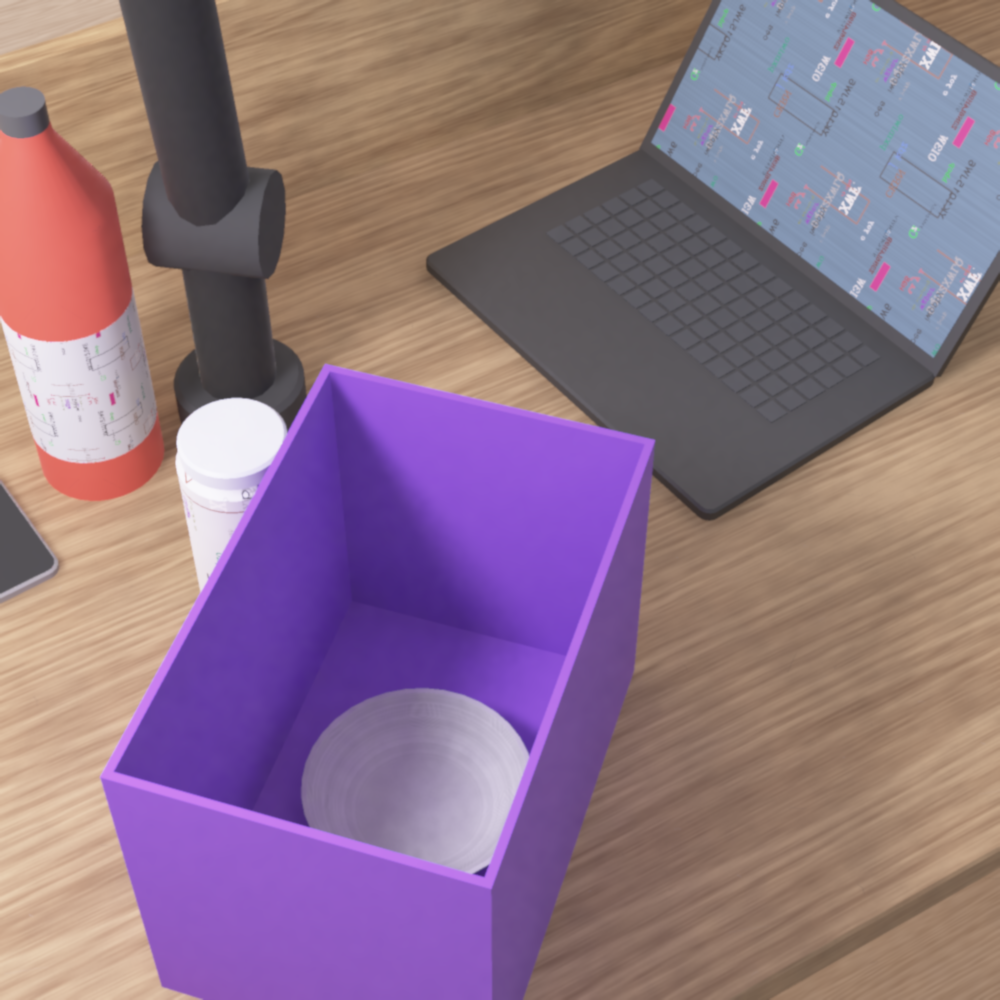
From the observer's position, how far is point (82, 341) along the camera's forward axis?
120.6cm

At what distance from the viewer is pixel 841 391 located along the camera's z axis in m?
1.373

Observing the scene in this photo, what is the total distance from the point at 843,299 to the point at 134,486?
554 mm

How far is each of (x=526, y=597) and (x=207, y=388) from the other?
304 mm

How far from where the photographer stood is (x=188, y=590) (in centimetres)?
126.5

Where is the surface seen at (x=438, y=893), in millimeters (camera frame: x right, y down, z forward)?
(-29, 187, 887)

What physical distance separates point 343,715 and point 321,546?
0.106 meters

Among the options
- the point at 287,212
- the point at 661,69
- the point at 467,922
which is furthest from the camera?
the point at 661,69

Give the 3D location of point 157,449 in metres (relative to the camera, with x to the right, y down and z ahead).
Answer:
(-0.244, -0.036, 1.328)

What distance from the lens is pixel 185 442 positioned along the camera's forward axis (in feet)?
3.766

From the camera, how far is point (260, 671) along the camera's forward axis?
109.8 cm

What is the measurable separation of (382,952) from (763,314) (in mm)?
657

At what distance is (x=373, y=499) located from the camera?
1.168 meters

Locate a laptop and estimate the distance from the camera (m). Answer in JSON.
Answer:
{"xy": [762, 245], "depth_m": 1.480}

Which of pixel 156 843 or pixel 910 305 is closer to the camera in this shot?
pixel 156 843

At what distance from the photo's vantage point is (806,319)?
1422 millimetres

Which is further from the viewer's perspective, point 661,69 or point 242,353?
point 661,69

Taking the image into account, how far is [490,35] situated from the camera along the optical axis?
1.530 meters
